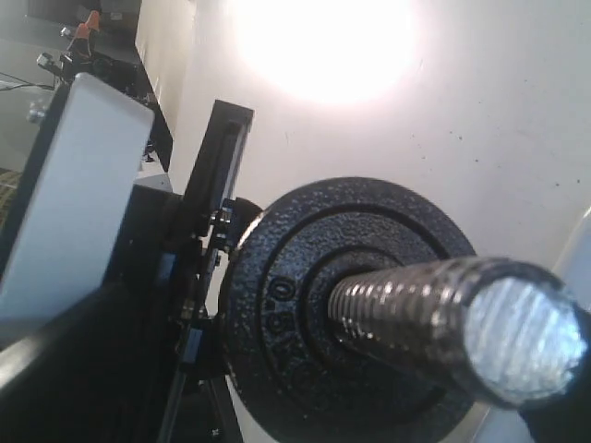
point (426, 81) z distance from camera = 28.2 centimeters.
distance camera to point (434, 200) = 26.5 centimeters.
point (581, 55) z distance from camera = 19.6 centimeters.
